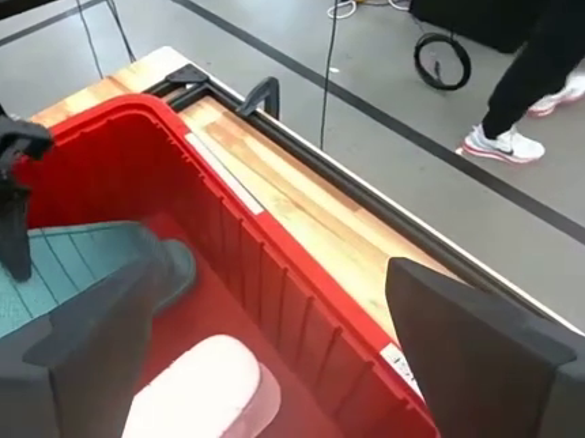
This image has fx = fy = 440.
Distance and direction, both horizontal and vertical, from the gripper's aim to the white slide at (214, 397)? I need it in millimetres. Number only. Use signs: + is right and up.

[-30, -249]

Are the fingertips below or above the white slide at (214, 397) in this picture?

above

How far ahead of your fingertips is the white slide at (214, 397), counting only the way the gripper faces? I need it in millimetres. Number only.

203

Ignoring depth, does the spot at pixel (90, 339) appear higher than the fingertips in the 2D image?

no

